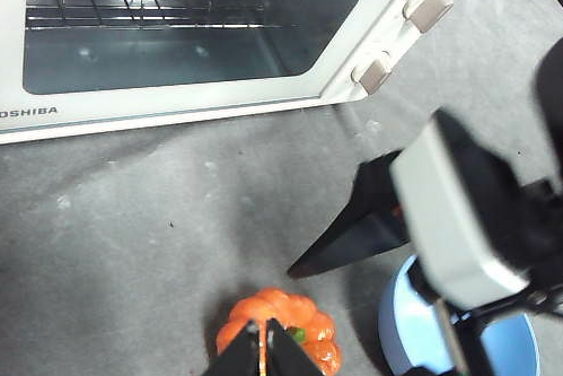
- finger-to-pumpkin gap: 23.7 centimeters
